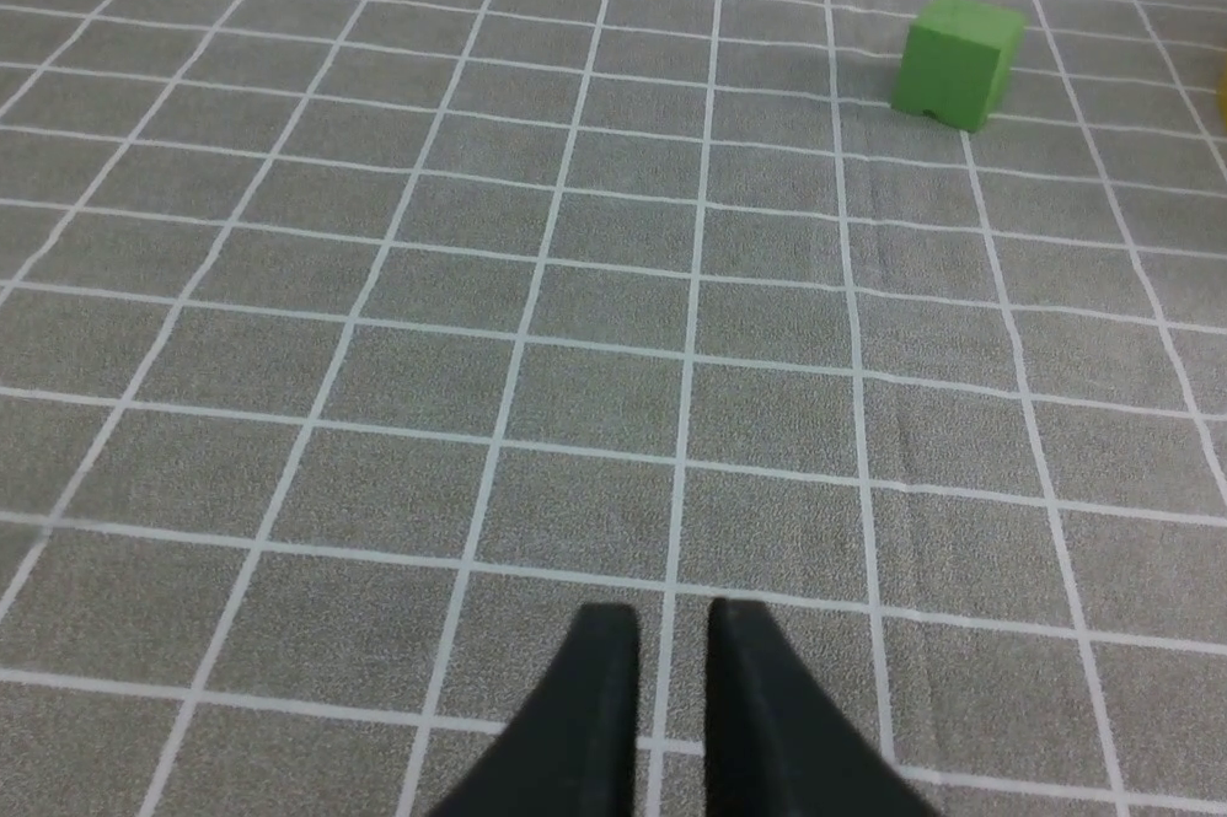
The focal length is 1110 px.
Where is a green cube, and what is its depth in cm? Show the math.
Location: (966, 32)
Endpoints: (939, 120), (975, 1)
Size in pixels = sqrt((975 - 939)**2 + (120 - 1)**2) = 124 px
True size ~ 4.3 cm
Depth = focal length * true size / size in pixels = 1110 * 4.3 / 124 = 38.5 cm
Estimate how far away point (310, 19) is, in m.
0.42
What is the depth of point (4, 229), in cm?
33.3
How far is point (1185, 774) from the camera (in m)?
0.23
